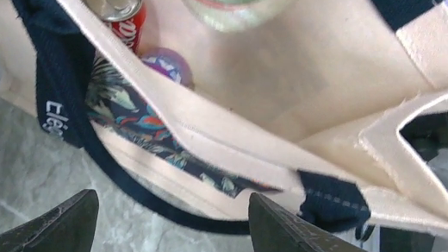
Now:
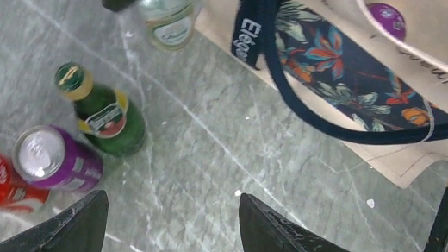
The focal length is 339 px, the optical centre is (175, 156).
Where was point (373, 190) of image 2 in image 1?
[234, 251]
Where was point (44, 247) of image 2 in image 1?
on the gripper
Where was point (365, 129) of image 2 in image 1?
[216, 188]
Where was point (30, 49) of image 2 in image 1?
out of view
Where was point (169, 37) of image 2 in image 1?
out of view
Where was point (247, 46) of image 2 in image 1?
[60, 130]
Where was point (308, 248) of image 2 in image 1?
on the gripper
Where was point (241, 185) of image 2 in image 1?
out of view
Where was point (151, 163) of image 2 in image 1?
out of view
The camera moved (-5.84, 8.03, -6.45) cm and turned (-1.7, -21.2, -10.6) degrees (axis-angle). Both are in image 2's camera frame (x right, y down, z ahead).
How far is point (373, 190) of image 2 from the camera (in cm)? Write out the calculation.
Same point in image 1: (234, 251)
Lens distortion: small
Without the rotation = (234, 251) rotated by (1.7, 21.2, 10.6) degrees = (356, 275)
Parallax in y = 275 − 190 = 85 px
Pixels from centre = 275 − 156 = 119 px
Depth = (focal length × move down − pixels from centre × move ahead) ÷ parallax = (339 × 8.03 − 119 × (-6.45)) ÷ 85 = (2722.17 − (-767.55)) ÷ 85 = 3489.72 ÷ 85 = 41.1 cm
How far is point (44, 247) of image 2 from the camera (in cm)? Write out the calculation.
Same point in image 1: it moves with the camera, so can't triangulate
Estimated depth ≈ 8.5 cm
